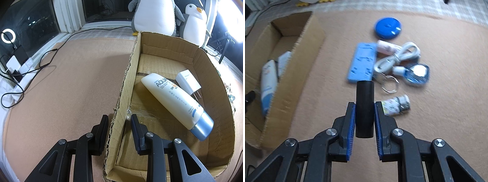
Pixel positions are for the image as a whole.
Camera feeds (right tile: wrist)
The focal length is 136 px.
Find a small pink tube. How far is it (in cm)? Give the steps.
Location: (387, 48)
Endpoints: (377, 46), (398, 51)
Size in pixels = sqrt((398 - 377)**2 + (51 - 46)**2) = 22 px
Actual size ~ 3.5 cm
Depth = focal length * actual size / size in pixels = 136 * 3.5 / 22 = 21.6 cm
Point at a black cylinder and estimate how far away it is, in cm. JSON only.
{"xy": [365, 107], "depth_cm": 11.5}
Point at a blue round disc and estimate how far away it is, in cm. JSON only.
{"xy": [388, 28], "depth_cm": 23.8}
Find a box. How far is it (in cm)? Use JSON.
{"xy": [305, 59], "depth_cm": 21.8}
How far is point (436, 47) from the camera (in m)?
0.215
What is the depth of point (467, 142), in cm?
13.5
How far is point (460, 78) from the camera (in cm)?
18.1
